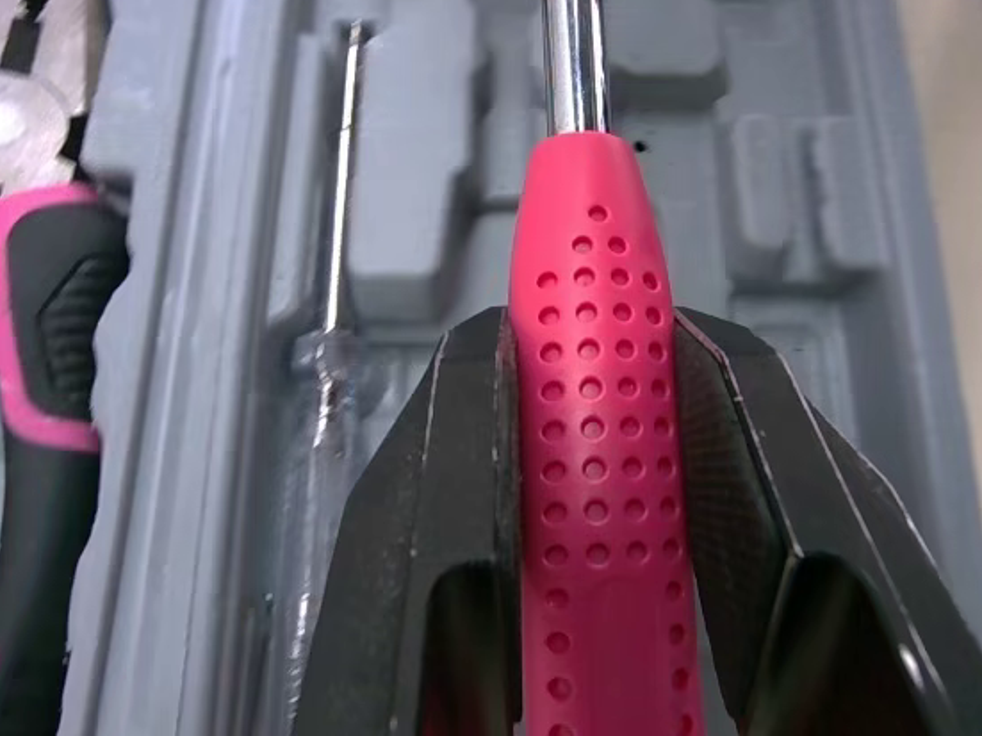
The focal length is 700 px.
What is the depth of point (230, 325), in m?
0.104
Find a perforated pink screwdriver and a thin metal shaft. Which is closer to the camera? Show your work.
Perforated pink screwdriver: at (608, 574), depth ≈ 8.0 cm
Thin metal shaft: at (576, 89), depth ≈ 11.5 cm
Comparison: 8.0 < 11.5
Answer: perforated pink screwdriver
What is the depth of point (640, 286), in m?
0.095
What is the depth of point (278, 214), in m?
0.112
